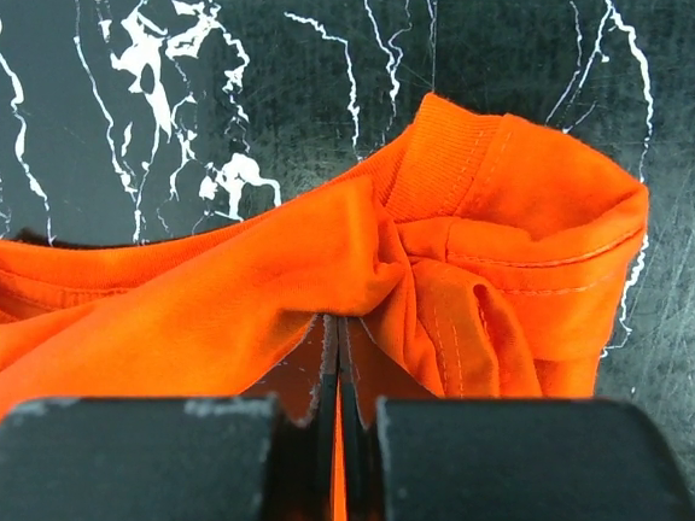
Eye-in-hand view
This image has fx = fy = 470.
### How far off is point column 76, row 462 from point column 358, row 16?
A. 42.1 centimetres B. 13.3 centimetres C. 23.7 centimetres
B

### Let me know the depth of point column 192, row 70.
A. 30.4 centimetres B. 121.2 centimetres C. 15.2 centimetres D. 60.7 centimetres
C

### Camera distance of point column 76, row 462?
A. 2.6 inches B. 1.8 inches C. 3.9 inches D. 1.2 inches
D

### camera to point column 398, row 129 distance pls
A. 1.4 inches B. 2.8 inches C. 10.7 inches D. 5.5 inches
D

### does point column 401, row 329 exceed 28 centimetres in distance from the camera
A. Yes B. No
B

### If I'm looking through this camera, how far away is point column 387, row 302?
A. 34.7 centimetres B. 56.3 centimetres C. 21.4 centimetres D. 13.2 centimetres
D

